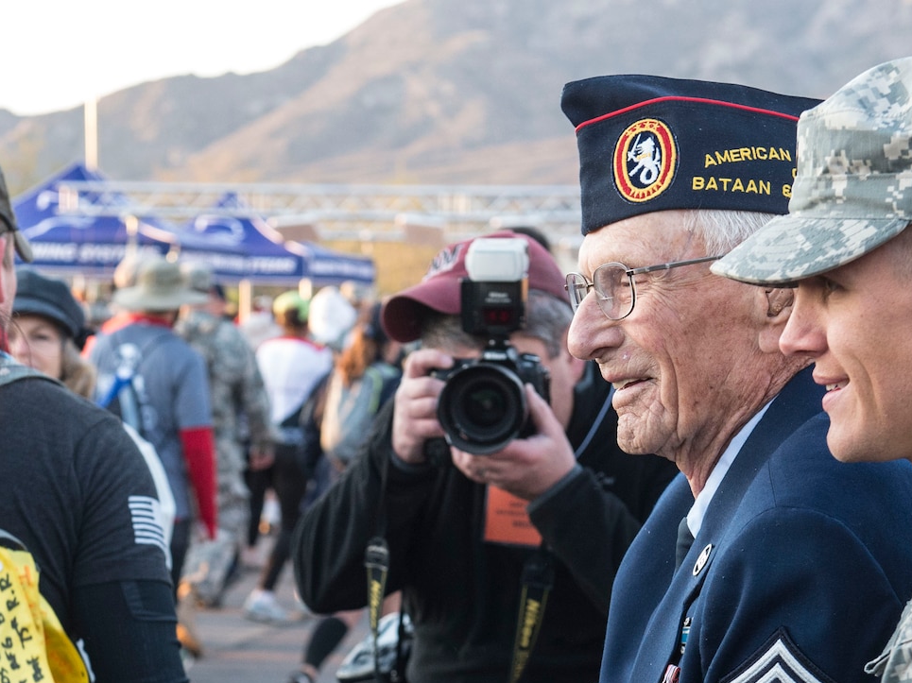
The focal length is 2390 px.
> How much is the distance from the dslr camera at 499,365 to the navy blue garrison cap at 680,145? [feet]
1.6 ft
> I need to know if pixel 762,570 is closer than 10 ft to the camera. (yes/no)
Yes
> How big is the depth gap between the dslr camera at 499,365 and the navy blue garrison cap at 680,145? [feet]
1.5 ft
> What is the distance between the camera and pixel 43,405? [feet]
7.2 ft
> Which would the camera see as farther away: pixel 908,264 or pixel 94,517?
Pixel 94,517
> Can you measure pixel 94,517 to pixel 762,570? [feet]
2.4 ft
